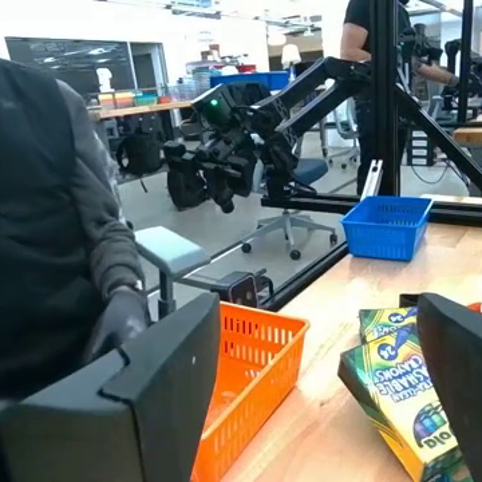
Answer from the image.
Direction to move the gripper sideways, toward the orange slotted plastic basket at pixel (263, 336): left.
The gripper backs away from the box at pixel (384, 376) by moving to the left.
